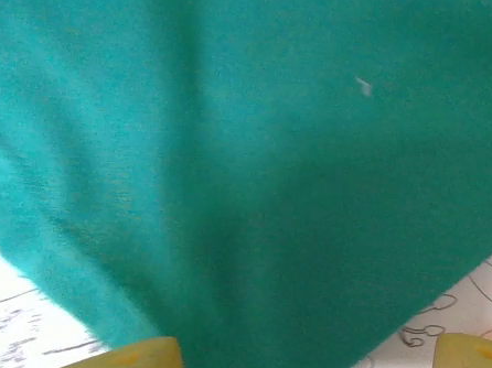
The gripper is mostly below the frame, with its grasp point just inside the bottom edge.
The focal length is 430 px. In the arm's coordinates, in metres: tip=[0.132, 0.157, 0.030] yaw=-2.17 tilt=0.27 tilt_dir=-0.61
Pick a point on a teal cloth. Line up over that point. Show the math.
Teal cloth: pixel (242, 142)
Spot straight below the gripper: (307, 322)
Offset right in the picture ≈ -0.014 m
Offset up in the picture ≈ 0.046 m
Picture right, in the arm's axes = (cos(yaw), sin(yaw)) = (cos(-2.17), sin(-2.17)) = (-0.564, -0.826)
Picture up, in the arm's axes = (-sin(yaw), cos(yaw)) = (0.826, -0.564)
Move = offset right * picture right + offset up * picture up = -0.014 * (-0.564, -0.826) + 0.046 * (0.826, -0.564) = (0.046, -0.014) m
Goal = tip + move = (0.132, 0.157) + (0.046, -0.014) = (0.178, 0.143) m
Distance to move = sqrt(0.046^2 + (-0.014)^2) = 0.048 m
Lined up before the move (within 0.02 m)? 0.048 >= 0.02, so no
